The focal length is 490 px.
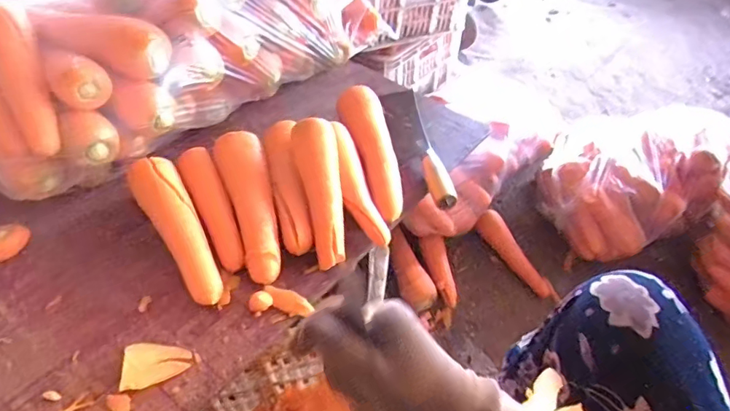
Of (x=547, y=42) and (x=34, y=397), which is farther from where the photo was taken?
(x=547, y=42)

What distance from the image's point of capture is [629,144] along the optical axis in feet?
3.06

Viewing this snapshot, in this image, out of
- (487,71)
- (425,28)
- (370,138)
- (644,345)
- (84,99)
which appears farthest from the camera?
(487,71)

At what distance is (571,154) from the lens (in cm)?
93.8

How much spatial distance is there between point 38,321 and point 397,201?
1.341 feet

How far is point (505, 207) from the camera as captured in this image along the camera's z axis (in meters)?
1.14

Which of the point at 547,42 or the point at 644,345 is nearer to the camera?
the point at 644,345

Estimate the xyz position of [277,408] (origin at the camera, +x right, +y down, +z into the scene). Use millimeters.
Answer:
(-115, 268, 667)

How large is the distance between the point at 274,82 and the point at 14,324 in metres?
0.43

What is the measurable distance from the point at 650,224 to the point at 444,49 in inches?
23.56

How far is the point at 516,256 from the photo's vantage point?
993 mm

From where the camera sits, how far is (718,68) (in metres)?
1.45

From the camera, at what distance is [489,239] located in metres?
1.03

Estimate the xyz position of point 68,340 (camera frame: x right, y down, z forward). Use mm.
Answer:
(-298, 136, 514)

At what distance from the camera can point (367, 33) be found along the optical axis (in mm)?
782

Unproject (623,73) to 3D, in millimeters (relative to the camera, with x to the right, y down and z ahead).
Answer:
(750, -384, 1396)

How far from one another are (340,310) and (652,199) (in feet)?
2.63

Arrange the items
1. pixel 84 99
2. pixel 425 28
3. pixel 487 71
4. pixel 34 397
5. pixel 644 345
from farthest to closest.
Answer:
pixel 487 71
pixel 425 28
pixel 84 99
pixel 34 397
pixel 644 345

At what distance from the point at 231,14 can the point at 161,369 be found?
16.93 inches

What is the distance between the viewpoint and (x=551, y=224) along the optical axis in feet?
3.30

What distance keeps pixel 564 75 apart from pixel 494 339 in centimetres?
88.9

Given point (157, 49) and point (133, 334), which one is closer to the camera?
point (133, 334)

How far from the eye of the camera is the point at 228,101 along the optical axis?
705 millimetres
